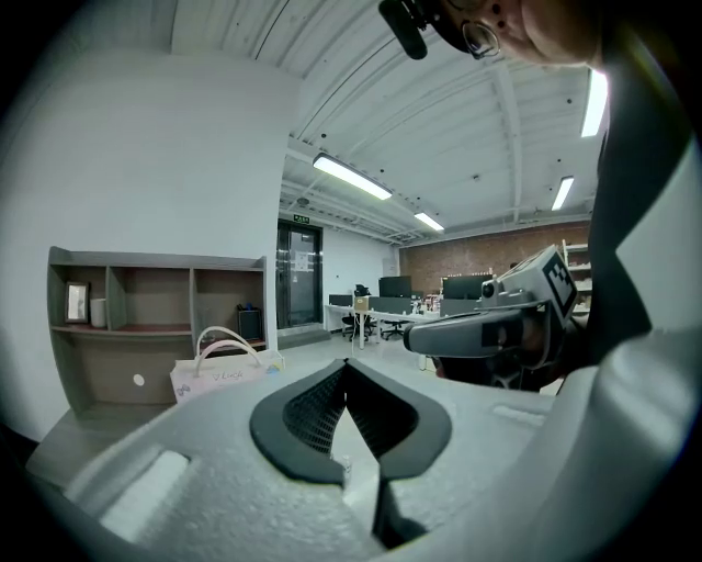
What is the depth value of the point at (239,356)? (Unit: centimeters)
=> 47.4 cm
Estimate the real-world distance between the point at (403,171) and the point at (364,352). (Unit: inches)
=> 124.8 in
